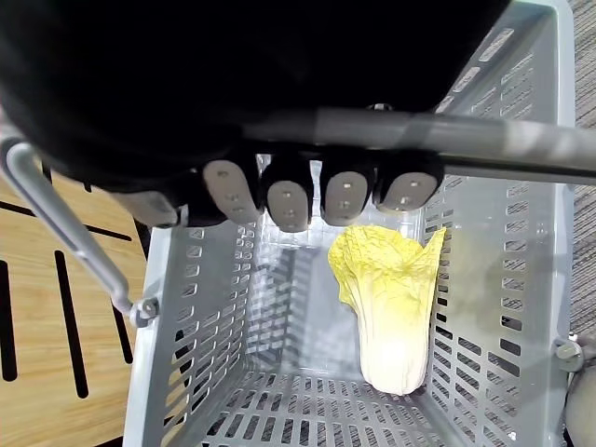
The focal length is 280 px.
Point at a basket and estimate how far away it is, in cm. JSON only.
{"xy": [247, 360], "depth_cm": 33.9}
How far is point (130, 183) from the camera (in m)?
0.07
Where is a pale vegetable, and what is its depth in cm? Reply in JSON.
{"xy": [386, 274], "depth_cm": 30.9}
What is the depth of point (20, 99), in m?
0.05
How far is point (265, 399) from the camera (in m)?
0.28
